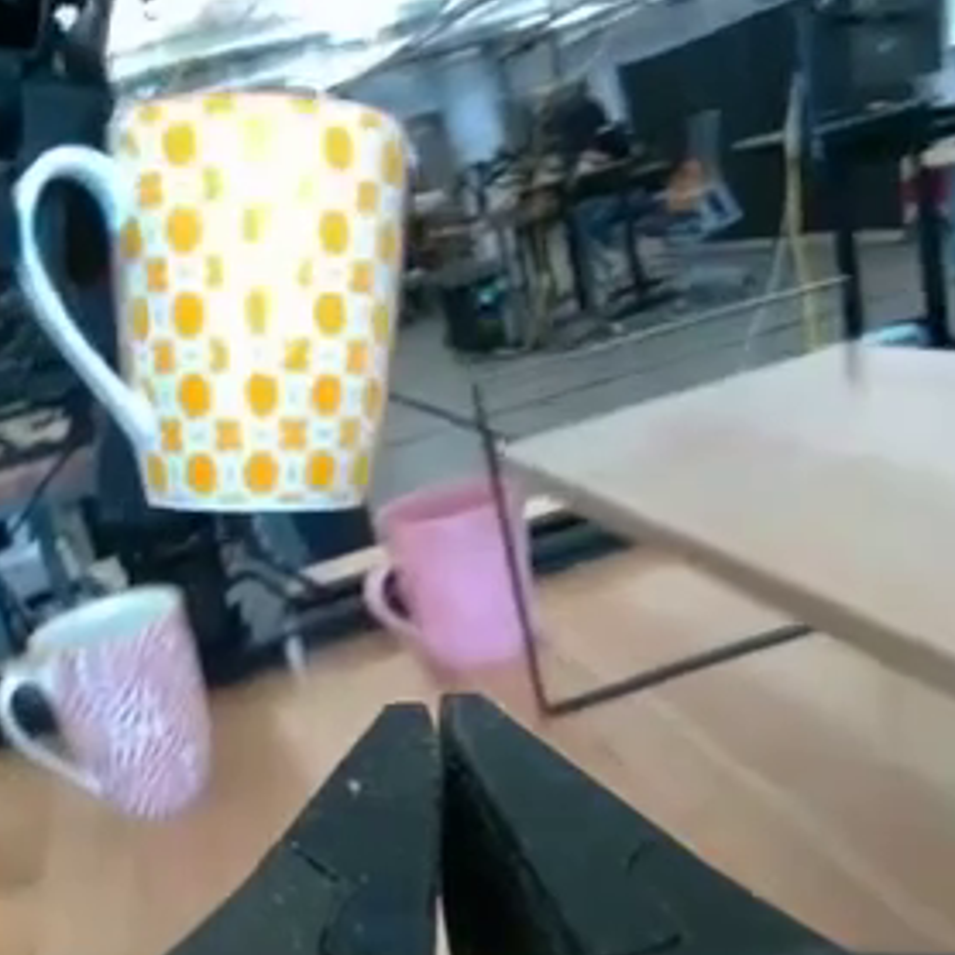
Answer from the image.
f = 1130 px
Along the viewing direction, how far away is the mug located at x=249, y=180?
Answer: ~27.9 cm
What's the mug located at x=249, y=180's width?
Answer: ~9.7 cm
